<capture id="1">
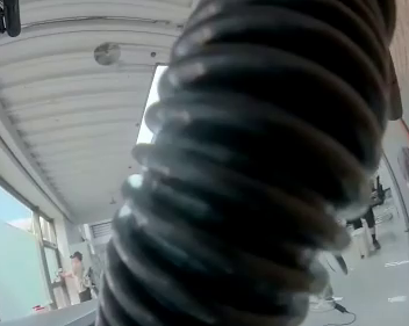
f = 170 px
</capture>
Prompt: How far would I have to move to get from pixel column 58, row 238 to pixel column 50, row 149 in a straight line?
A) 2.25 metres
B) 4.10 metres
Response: A) 2.25 metres

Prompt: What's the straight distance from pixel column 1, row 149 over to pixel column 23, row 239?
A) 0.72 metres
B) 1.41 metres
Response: B) 1.41 metres

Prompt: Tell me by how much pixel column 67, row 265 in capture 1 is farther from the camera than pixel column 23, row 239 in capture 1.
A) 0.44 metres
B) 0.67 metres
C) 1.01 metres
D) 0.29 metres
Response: C) 1.01 metres

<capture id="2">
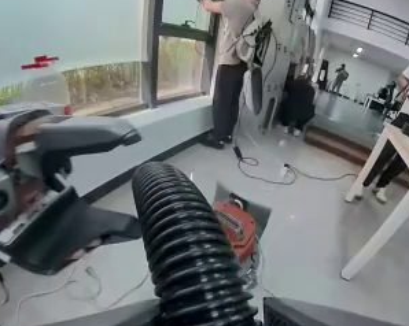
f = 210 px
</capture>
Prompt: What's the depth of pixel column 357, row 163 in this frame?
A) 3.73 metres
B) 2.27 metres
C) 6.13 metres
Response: B) 2.27 metres

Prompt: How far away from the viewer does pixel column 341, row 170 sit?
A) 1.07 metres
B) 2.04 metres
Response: B) 2.04 metres

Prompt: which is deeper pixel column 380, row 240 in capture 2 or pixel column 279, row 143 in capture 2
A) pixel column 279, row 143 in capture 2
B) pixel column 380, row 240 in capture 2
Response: A) pixel column 279, row 143 in capture 2

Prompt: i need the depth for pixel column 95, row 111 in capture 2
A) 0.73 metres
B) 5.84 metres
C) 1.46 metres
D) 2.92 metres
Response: C) 1.46 metres

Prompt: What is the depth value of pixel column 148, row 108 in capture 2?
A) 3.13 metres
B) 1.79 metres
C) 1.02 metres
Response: B) 1.79 metres

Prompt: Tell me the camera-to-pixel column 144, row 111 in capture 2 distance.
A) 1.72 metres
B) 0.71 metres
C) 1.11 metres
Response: A) 1.72 metres

